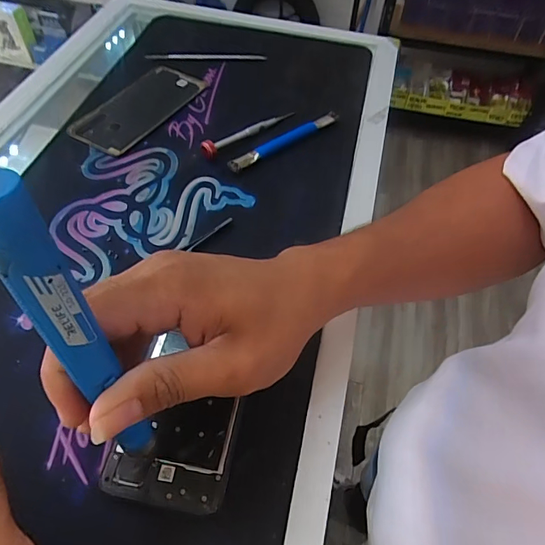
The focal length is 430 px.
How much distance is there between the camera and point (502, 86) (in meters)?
1.92

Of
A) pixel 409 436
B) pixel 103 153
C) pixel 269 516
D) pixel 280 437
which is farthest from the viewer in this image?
pixel 103 153

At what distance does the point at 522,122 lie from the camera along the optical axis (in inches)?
78.09

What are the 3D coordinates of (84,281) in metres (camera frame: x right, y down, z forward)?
(-0.147, 0.007, 0.339)

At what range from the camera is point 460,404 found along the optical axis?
10.68 inches

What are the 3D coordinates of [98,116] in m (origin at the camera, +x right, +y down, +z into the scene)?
(-0.182, -0.163, 0.454)

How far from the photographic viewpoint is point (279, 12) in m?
2.41

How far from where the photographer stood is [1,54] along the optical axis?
1.47m

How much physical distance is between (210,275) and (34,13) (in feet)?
5.83

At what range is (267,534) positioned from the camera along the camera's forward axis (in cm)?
24.4

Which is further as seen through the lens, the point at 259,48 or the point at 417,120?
the point at 417,120

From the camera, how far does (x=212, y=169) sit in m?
0.41

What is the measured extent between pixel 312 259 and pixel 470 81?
6.916 feet

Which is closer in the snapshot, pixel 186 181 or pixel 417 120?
pixel 186 181

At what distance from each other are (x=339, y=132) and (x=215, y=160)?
5.34 inches

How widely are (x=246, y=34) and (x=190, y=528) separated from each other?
0.59m

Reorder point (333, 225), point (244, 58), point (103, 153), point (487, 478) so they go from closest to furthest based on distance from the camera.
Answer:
point (487, 478), point (333, 225), point (103, 153), point (244, 58)

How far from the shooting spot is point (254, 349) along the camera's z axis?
199 mm

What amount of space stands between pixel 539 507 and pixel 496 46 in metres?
2.11

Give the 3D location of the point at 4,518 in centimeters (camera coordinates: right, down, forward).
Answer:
(-10.7, 9.8, 17.2)

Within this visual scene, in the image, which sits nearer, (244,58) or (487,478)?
(487,478)

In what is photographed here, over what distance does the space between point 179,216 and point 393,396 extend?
3.950 feet

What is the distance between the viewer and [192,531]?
24.2 cm
